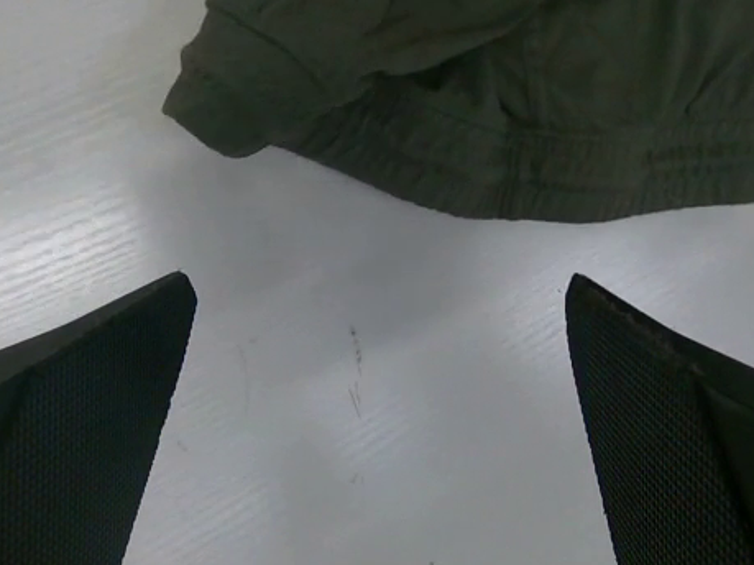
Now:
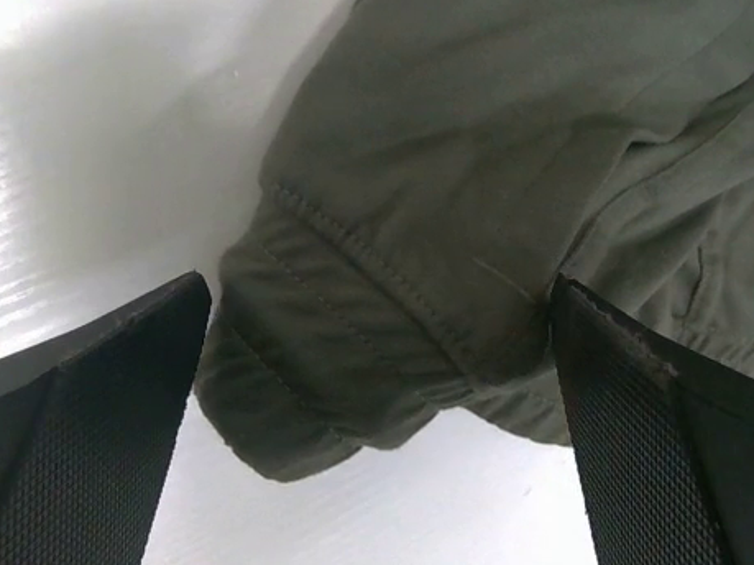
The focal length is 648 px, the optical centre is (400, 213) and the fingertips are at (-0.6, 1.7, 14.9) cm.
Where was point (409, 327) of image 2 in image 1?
[291, 62]
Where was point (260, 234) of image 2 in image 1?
[207, 31]
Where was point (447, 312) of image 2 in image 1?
[312, 55]
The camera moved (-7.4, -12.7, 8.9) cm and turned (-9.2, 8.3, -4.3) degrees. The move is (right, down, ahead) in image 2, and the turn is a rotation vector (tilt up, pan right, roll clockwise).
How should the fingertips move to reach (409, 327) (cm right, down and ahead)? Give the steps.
Same point in image 1: (291, 62)
Lens distortion: small
Corrected for the turn = (291, 62) rotated by (9.2, -8.3, 4.3) degrees = (199, -73)
Parallax in y = -73 - 327 = -400 px
Pixels from centre = -73 - 213 = -286 px
Depth = (focal length · move down - pixels from centre · move ahead) / parallax = (648 · (-12.7) - (-286) · 8.9) / (-400) = (-8229.6 - (-2545.4)) / (-400) = -5684.2 / (-400) = 14.2 cm
Right of the camera = (x - centre x) · depth / focal length = (409 - 400) · 14.2 / 648 = 0.2 cm
Down from the camera = (y - centre y) · depth / focal length = (327 - 213) · 14.2 / 648 = 2.5 cm
From the fingertips = (right, down, depth) - fingertips = (0.2, 2.5, 14.2) - (-0.6, 1.7, 14.9) = (0.8, 0.8, -0.7) cm
Between the fingers? yes
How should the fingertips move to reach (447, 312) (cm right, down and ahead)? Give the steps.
Same point in image 1: (312, 55)
Lens distortion: small
Corrected for the turn = (312, 55) rotated by (9.2, -8.3, 4.3) degrees = (223, -78)
Parallax in y = -78 - 312 = -390 px
Pixels from centre = -78 - 213 = -291 px
Depth = (focal length · move down - pixels from centre · move ahead) / parallax = (648 · (-12.7) - (-291) · 8.9) / (-390) = (-8229.6 - (-2589.9)) / (-390) = -5639.7 / (-390) = 14.5 cm
Right of the camera = (x - centre x) · depth / focal length = (447 - 400) · 14.5 / 648 = 1.1 cm
Down from the camera = (y - centre y) · depth / focal length = (312 - 213) · 14.5 / 648 = 2.2 cm
From the fingertips = (right, down, depth) - fingertips = (1.1, 2.2, 14.5) - (-0.6, 1.7, 14.9) = (1.7, 0.5, -0.4) cm
Between the fingers? yes
